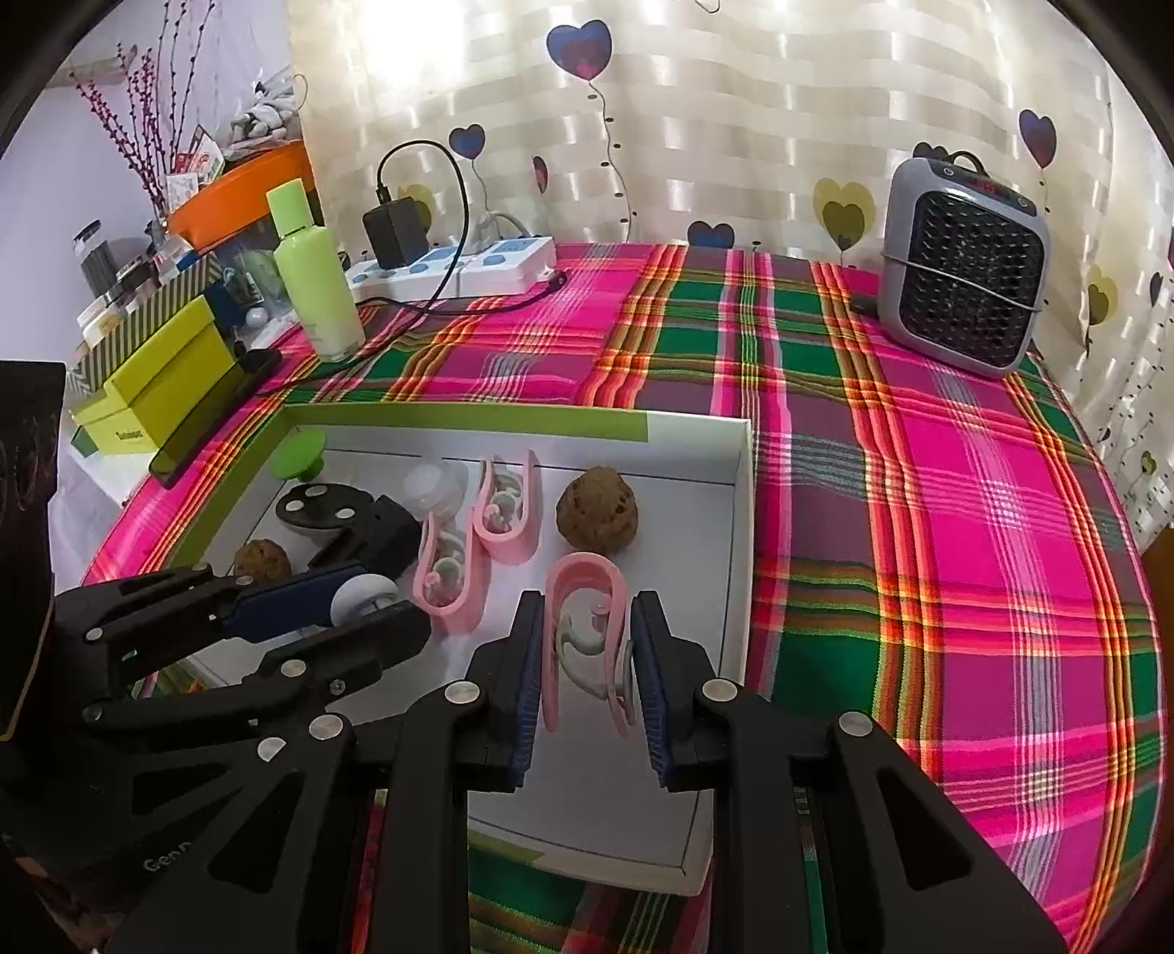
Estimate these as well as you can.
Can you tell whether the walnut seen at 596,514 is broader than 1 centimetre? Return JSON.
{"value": true}
